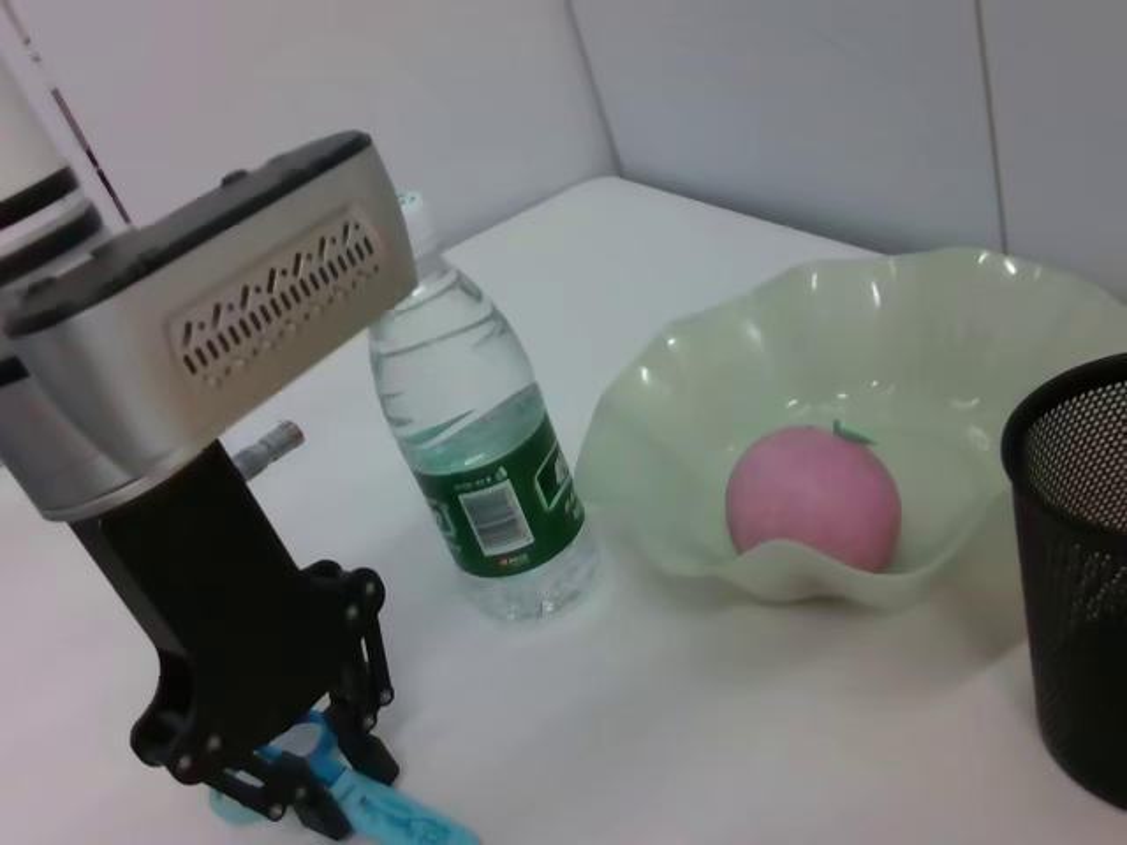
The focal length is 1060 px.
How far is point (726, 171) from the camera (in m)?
0.75
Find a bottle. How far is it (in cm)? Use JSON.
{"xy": [478, 467], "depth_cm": 40.1}
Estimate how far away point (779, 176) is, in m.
0.70
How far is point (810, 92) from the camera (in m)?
0.63
